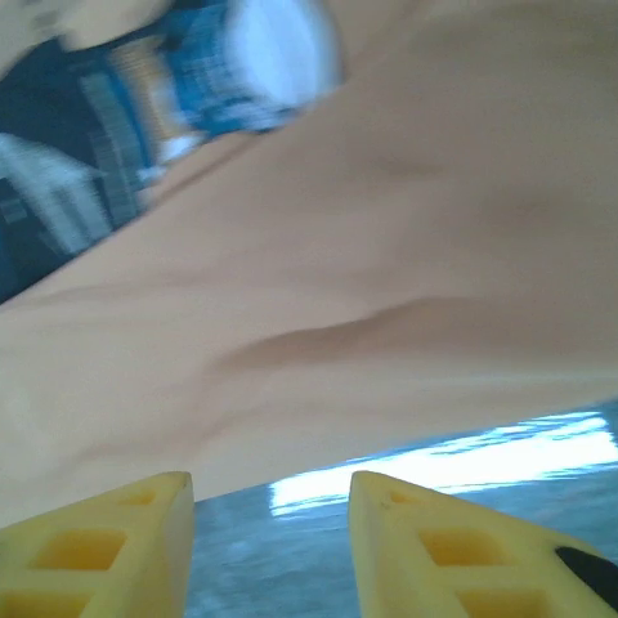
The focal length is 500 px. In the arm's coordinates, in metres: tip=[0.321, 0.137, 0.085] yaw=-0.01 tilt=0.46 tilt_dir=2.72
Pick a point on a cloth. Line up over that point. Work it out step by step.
Cloth: at (367, 296)
Spot straight below the gripper: (365, 363)
Error right in the picture ≈ 0.000 m
Error up in the picture ≈ 0.021 m
Picture right, in the arm's axes = (cos(yaw), sin(yaw)) = (cos(-0.01), sin(-0.01)) = (1.000, -0.010)
Picture up, in the arm's axes = (-sin(yaw), cos(yaw)) = (0.010, 1.000)
Move = error right · picture right + error up · picture up = 0.000 · (1.000, -0.010) + 0.021 · (0.010, 1.000) = (0.000, 0.021) m
New position = tip + move = (0.321, 0.137) + (0.000, 0.021) = (0.321, 0.158) m
Length of the move = √(0.000² + 0.021²) = 0.021 m
Already lined up (within 0.02 m)? 0.021 ≥ 0.02, so no
